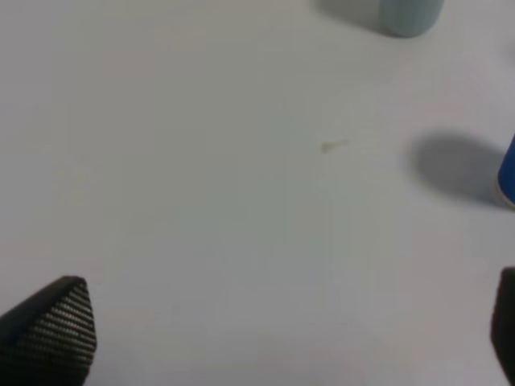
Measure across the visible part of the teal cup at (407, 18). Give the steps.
Physical size ≈ 5.6 cm
Endpoints: (381, 18), (438, 18)
Size in the image = 438 − 381 = 57 px
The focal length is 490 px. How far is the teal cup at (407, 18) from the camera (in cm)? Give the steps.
Distance = focal length × physical size / size in the image = 490 × 5.6 / 57 = 48.1 cm
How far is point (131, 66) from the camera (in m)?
0.517
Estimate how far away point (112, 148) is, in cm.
45.3
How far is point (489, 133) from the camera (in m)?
0.443
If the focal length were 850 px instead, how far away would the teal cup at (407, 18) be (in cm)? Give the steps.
Distance = focal length × physical size / size in the image = 850 × 5.6 / 57 = 83.5 cm
